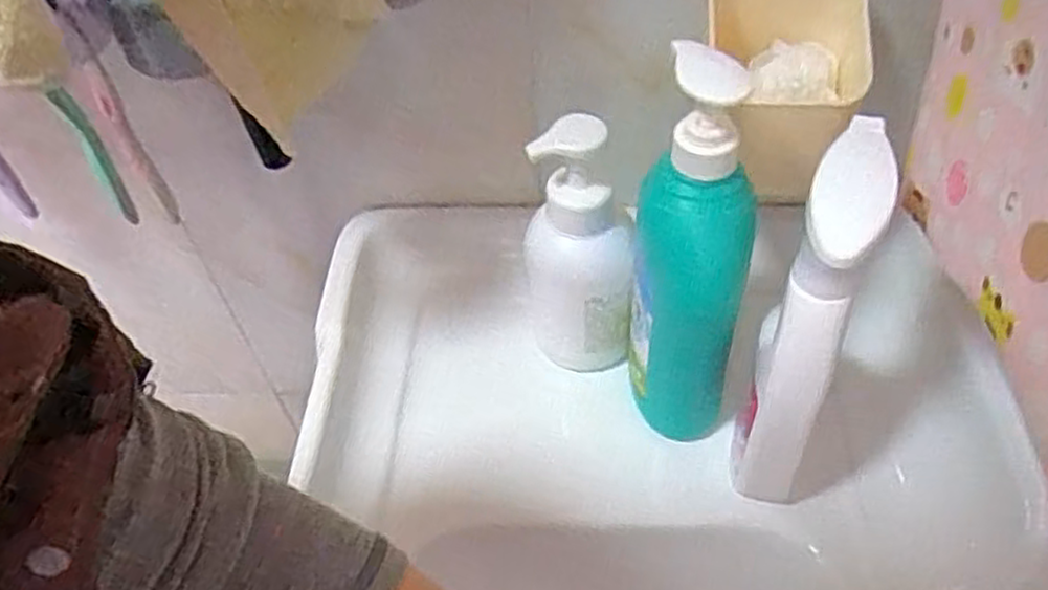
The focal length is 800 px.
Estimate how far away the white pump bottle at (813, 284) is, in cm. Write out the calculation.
Edge pixels: (881, 119), (749, 498)
Actual span: about 23.5 cm
Span in pixels = sqrt((881 - 749)^2 + (498 - 119)^2) = 401 px
Distance = focal length * actual span / span in pixels = 800 * 23.5 / 401 = 46.9 cm
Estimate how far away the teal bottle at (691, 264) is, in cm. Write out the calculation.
Edge pixels: (706, 45), (683, 440)
Actual span: about 24.8 cm
Span in pixels = sqrt((706 - 683)^2 + (440 - 45)^2) = 396 px
Distance = focal length * actual span / span in pixels = 800 * 24.8 / 396 = 50.1 cm
